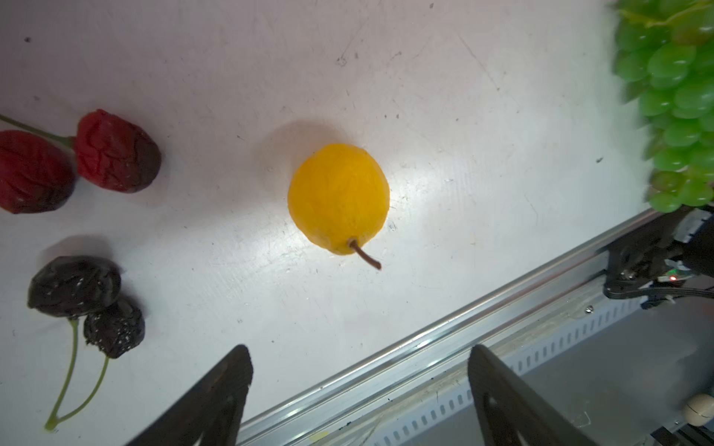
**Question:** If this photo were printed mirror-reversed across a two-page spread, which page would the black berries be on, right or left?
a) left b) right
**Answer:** b) right

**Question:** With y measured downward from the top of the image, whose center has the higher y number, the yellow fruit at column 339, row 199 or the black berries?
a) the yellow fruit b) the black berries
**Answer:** b) the black berries

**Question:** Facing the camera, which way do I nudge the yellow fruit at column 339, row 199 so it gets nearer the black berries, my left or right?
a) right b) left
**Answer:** a) right

